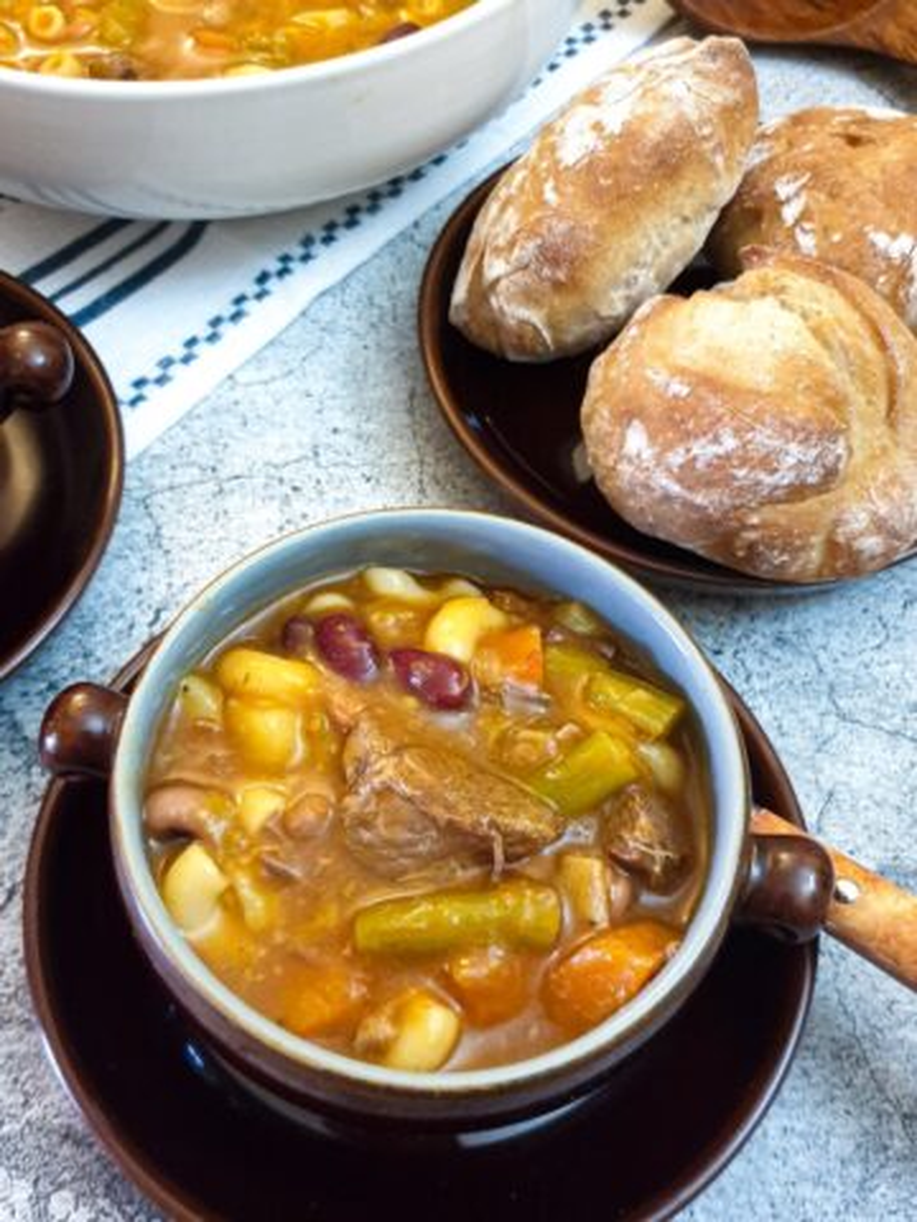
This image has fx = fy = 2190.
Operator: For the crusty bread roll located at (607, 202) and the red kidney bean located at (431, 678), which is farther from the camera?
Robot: My answer is the crusty bread roll.
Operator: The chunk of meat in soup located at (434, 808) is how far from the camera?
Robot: The camera is 391 millimeters from the chunk of meat in soup located at (434, 808).
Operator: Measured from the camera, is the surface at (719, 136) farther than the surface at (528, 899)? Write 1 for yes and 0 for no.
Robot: 1
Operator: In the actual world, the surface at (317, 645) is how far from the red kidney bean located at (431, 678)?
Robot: Estimated: 24 millimeters.
